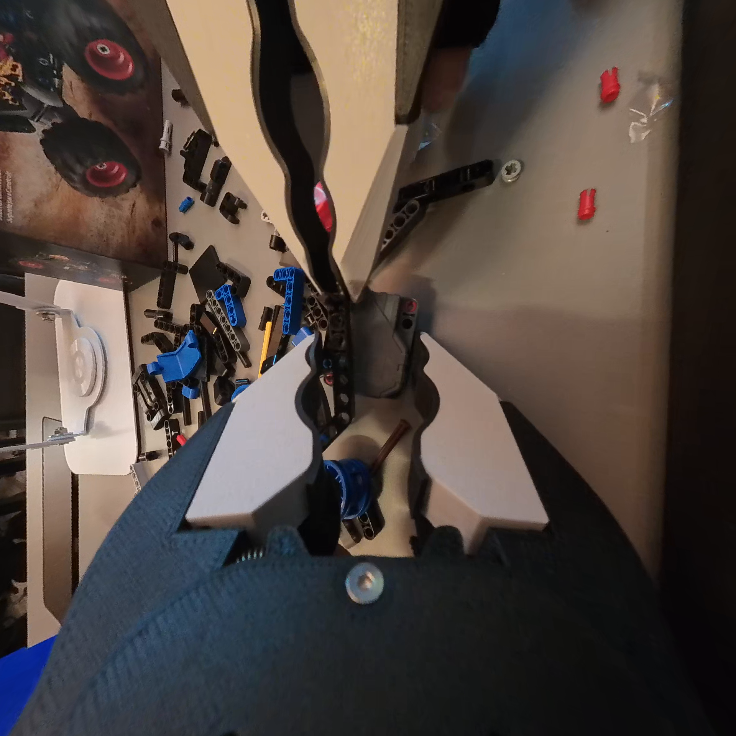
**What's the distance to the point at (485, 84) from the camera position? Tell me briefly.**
In camera coordinates, the point at (485, 84) has a depth of 13.8 centimetres.

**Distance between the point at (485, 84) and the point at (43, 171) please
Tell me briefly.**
The 3D distance between the point at (485, 84) and the point at (43, 171) comes to 26.6 centimetres.

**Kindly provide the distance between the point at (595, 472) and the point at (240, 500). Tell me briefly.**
Measured in 3D, the distance from the point at (595, 472) to the point at (240, 500) is 12.8 centimetres.

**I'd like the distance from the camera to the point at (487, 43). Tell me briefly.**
The camera sees the point at (487, 43) at a depth of 13.8 centimetres.

